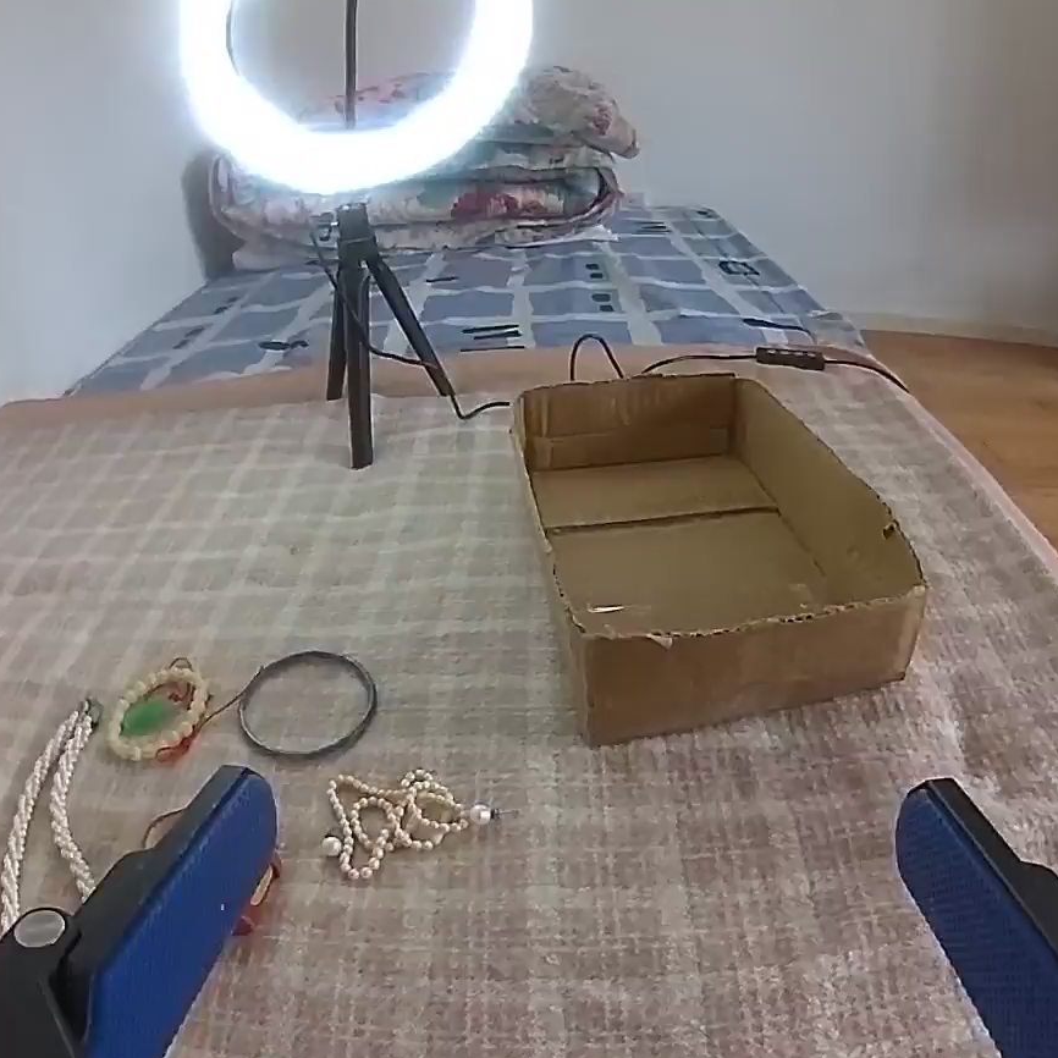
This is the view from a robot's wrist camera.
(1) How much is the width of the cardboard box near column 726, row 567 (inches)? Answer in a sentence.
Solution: The breadth of the cardboard box near column 726, row 567 is about 7.4 in.
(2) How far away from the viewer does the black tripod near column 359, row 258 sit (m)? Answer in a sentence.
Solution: The estimated depth of the black tripod near column 359, row 258 from the camera is 0.539 m.
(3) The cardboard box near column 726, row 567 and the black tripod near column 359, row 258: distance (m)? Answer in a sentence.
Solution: distance from the cardboard box near column 726, row 567 to the black tripod near column 359, row 258 is roughly 0.368 m
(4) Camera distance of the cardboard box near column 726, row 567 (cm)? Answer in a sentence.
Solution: Seen from the camera, the cardboard box near column 726, row 567 lies at a depth of 42.6 cm.
